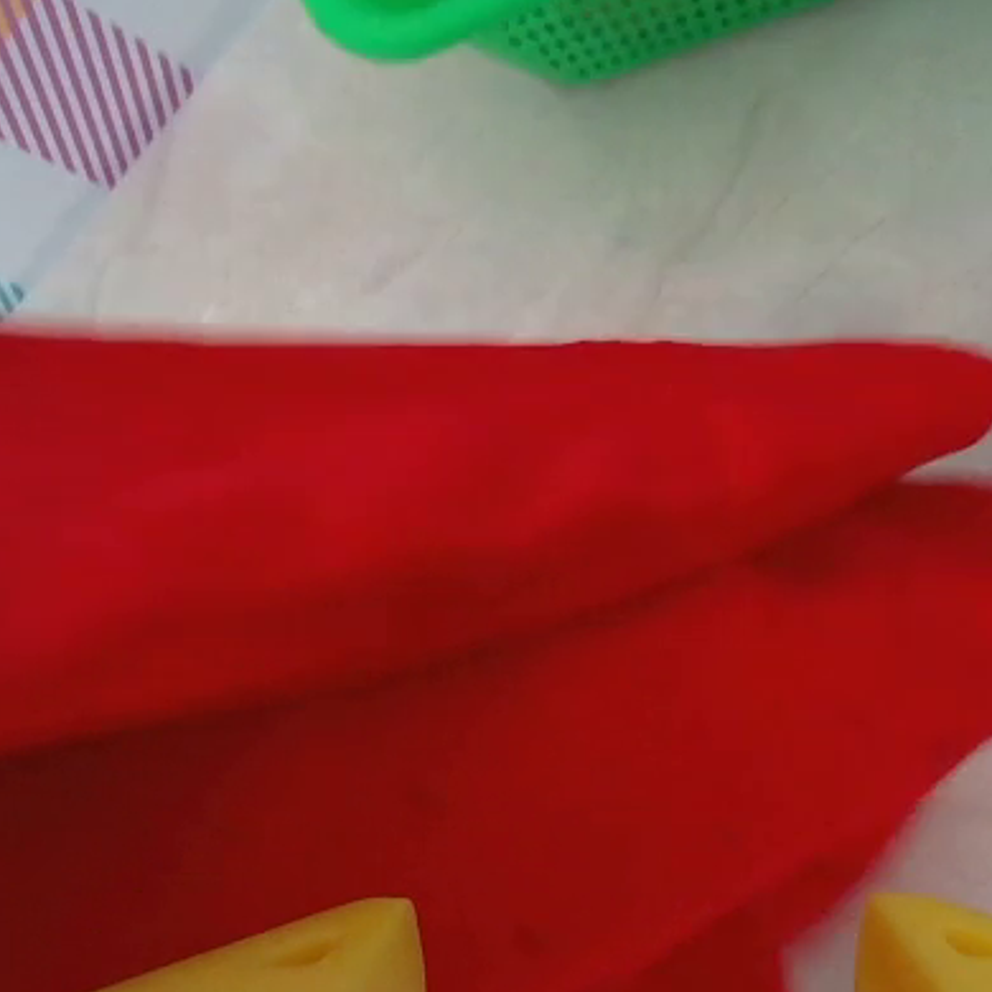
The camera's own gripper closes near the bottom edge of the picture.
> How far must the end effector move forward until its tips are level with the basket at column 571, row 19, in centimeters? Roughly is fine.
31
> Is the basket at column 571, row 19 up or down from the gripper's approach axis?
up
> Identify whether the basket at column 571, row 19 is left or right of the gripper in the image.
left
